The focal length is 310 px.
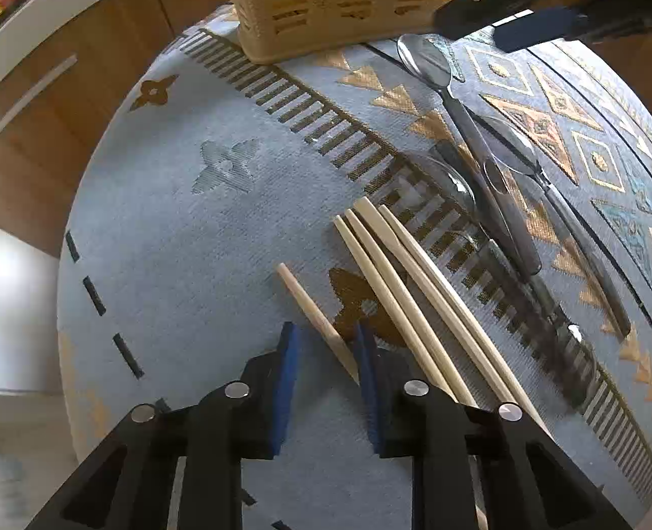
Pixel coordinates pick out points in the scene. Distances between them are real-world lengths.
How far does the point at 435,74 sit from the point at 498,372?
0.180 m

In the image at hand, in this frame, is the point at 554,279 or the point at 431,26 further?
the point at 431,26

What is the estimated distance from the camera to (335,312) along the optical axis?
5.19 inches

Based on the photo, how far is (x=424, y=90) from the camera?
0.535 feet

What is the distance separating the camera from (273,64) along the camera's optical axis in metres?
0.172

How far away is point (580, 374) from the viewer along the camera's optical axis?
4.65 inches

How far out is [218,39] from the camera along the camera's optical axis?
183mm

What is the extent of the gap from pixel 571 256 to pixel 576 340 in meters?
0.047

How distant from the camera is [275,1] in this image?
129mm

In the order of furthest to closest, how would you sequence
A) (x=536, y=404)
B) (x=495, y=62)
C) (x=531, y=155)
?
(x=495, y=62)
(x=531, y=155)
(x=536, y=404)

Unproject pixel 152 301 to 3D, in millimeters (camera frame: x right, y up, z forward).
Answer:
(-85, -18, 135)

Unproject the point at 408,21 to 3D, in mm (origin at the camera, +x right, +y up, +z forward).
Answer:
(59, 174, 167)

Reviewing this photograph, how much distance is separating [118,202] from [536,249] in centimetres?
23.4

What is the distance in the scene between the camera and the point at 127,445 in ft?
0.178

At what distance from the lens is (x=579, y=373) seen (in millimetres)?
118

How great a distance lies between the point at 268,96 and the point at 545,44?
27.3 cm

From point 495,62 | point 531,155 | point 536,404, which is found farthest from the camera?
point 495,62

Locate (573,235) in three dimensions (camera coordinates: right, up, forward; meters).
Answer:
(0.143, 0.016, 0.137)

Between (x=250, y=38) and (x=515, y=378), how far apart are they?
0.813 feet

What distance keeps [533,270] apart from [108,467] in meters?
0.184

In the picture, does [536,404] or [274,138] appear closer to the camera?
[536,404]

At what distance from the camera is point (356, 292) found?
13.4 centimetres

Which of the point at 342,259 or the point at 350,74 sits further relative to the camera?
the point at 350,74
